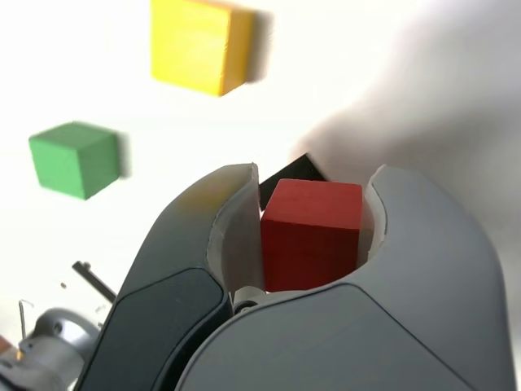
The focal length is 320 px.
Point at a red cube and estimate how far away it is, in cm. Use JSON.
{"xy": [312, 217], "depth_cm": 12.3}
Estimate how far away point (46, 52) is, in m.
0.224
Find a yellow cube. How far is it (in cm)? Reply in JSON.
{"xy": [201, 38], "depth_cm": 15.0}
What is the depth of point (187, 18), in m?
0.147
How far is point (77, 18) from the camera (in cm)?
20.5
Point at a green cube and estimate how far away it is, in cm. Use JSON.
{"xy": [76, 154], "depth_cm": 20.8}
